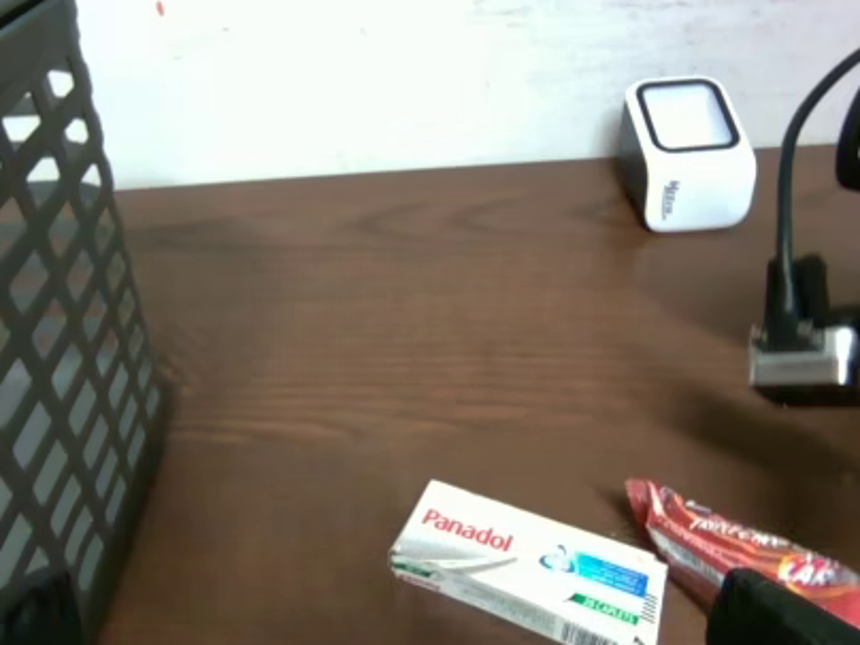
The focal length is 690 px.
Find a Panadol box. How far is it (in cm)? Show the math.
Pixel: (550, 575)
Edges: (411, 519), (659, 619)
Apparent size = sqrt((659 - 411)**2 + (619 - 519)**2) = 267 px
Physical size ~ 12.6 cm
Depth = focal length * physical size / apparent size = 690 * 12.6 / 267 = 32.6 cm
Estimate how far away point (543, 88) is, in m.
0.635
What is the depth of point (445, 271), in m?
0.559
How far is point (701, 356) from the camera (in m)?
0.470
